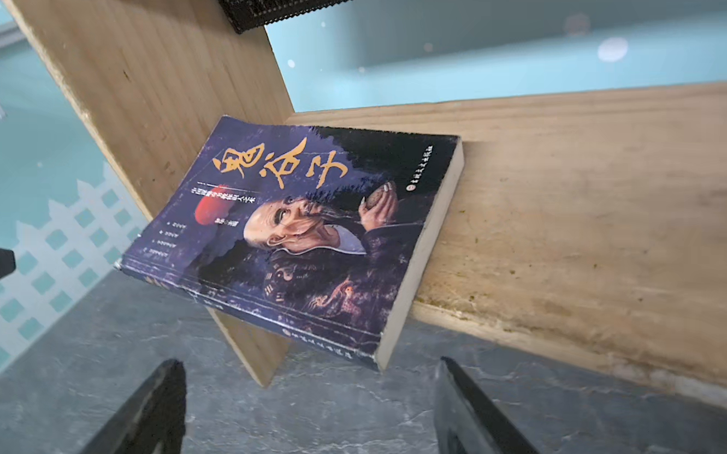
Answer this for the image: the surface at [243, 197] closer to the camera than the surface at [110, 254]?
yes

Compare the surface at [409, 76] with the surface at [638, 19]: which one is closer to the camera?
the surface at [638, 19]

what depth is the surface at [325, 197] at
23.4 cm

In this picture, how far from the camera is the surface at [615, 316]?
16.2 cm

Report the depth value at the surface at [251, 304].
18.9 cm

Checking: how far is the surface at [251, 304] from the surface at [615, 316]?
15.5 cm

